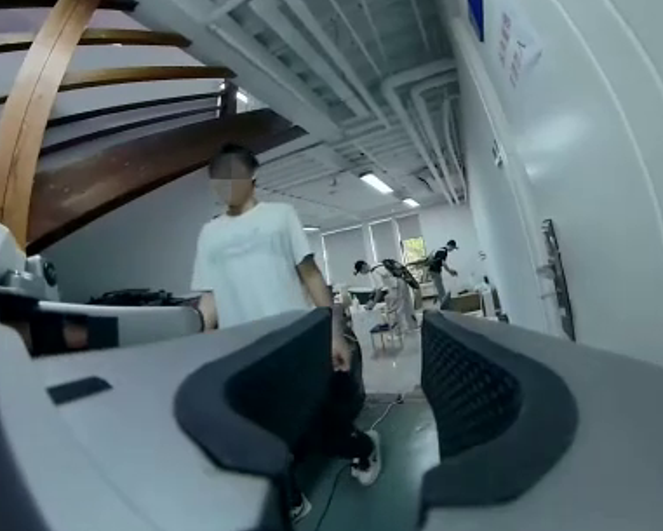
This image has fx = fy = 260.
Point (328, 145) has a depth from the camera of two hundred forty-nine centimetres.
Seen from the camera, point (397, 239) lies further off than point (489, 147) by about three hundred twenty-two centimetres.
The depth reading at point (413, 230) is four hundred twenty-five centimetres.
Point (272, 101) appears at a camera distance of one hundred sixty-six centimetres.
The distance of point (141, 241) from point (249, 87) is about one hundred eighty-four centimetres.
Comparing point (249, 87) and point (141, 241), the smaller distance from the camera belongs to point (249, 87).
